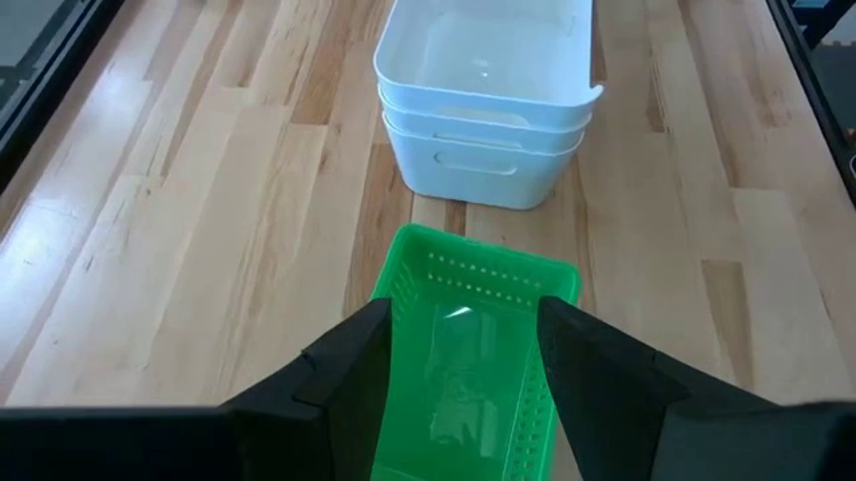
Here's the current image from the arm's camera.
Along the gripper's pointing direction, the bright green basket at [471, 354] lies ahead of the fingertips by 0.158 metres.
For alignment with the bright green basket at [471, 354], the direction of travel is right.
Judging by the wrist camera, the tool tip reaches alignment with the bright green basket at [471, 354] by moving down.
